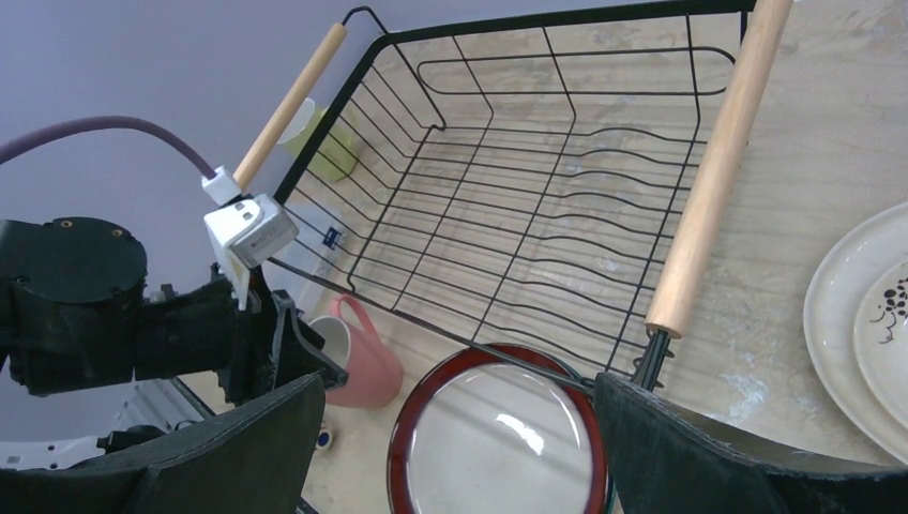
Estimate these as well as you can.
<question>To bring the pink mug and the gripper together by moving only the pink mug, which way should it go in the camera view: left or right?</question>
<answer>right</answer>
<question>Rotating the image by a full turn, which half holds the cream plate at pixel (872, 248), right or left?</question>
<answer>right</answer>
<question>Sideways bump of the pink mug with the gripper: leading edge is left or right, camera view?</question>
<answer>left</answer>
